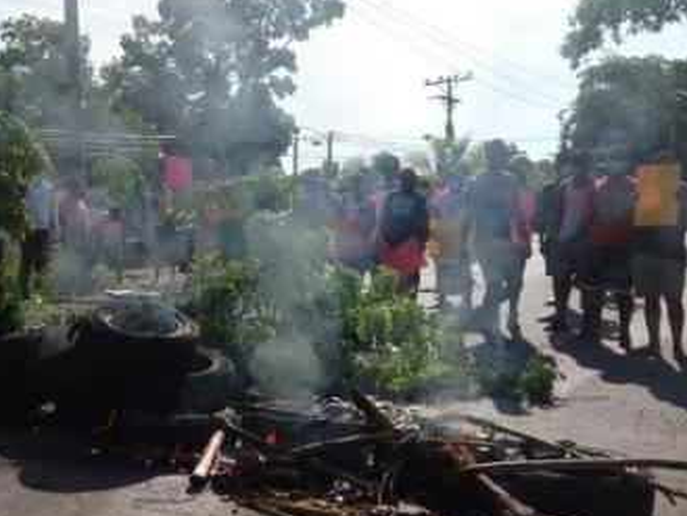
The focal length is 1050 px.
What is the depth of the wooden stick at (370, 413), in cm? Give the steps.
Edges: (353, 388), (389, 432)
Real size ~ 32.3 cm
Apparent size = sqrt((389 - 353)**2 + (432 - 388)**2) = 57 px
Distance = focal length * real size / apparent size = 1050 * 32.3 / 57 = 595.0 cm
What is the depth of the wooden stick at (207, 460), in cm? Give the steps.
Edges: (223, 428), (192, 493)
Real size ~ 41.6 cm
Apparent size = sqrt((223 - 192)**2 + (493 - 428)**2) = 72 px
Distance = focal length * real size / apparent size = 1050 * 41.6 / 72 = 606.7 cm
